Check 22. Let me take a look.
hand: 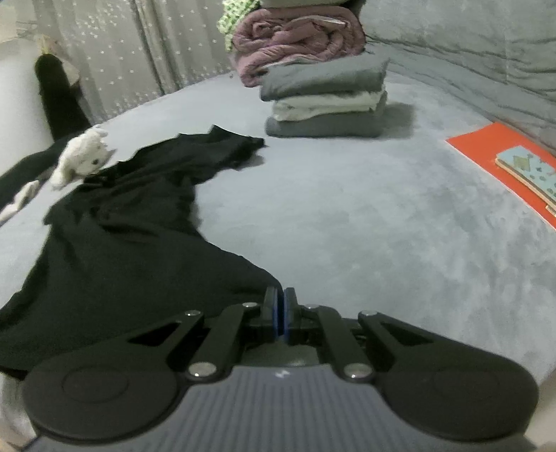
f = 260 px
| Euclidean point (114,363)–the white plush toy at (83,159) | 31.0 in |
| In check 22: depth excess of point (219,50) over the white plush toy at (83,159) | 55.9 in |
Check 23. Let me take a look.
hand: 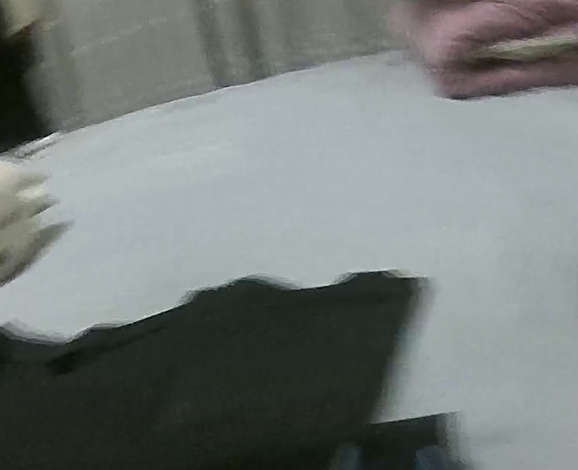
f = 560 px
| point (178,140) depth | 35.7 in |
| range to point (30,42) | 94.0 in |
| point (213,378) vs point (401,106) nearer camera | point (213,378) |
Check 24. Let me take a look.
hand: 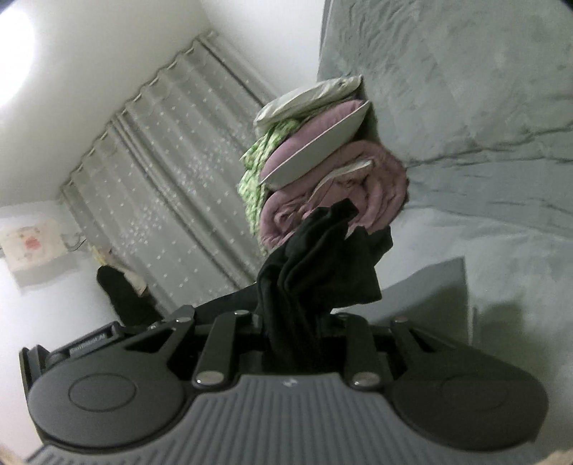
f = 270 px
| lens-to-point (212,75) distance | 85.1 in |
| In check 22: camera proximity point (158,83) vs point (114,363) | point (114,363) |
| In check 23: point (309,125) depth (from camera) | 29.4 in |
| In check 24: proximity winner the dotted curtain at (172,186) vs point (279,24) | point (279,24) |
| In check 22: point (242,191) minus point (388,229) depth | 4.1 in |
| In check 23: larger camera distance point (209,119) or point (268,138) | point (209,119) |
